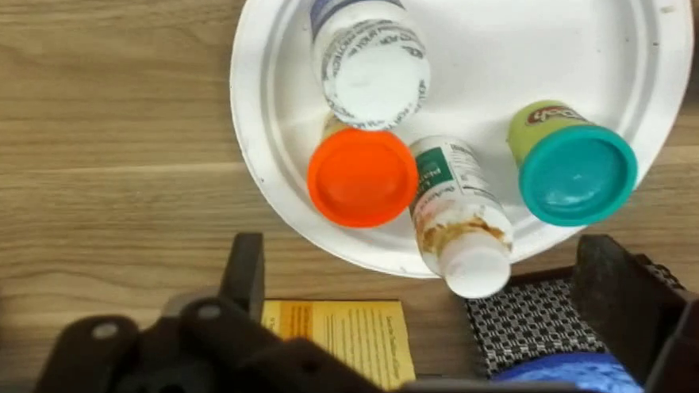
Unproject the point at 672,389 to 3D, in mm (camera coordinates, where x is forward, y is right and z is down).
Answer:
(91, 48, 29)

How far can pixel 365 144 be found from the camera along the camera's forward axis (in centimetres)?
26.0

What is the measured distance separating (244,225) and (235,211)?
0.037 ft

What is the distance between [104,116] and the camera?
11.94 inches

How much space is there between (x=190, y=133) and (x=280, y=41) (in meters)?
0.075

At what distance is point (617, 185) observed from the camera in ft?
0.907

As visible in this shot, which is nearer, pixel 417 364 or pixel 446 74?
pixel 446 74

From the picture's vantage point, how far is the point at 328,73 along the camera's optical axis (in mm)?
210

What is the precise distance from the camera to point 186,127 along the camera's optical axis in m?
0.309

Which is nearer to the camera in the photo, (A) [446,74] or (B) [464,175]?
(B) [464,175]

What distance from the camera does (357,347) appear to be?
0.340 metres

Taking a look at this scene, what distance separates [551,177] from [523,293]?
0.101 metres

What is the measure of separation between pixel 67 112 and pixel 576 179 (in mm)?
260

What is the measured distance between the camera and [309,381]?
0.089m

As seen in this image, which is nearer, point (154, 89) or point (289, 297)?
point (154, 89)

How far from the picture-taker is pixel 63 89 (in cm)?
29.4

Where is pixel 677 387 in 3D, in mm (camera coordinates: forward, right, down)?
(92, 49, 28)
